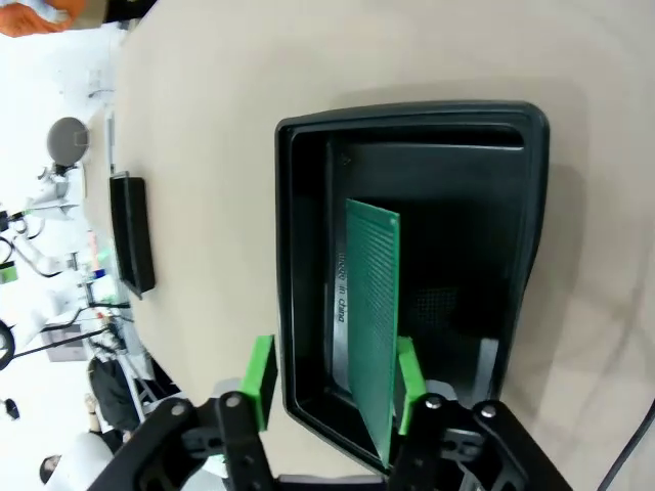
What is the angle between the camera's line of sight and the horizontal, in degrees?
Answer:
43°
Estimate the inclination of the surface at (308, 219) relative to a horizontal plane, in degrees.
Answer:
83°
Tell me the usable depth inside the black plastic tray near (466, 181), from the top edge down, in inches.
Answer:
1.1 in
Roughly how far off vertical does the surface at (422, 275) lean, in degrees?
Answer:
88°
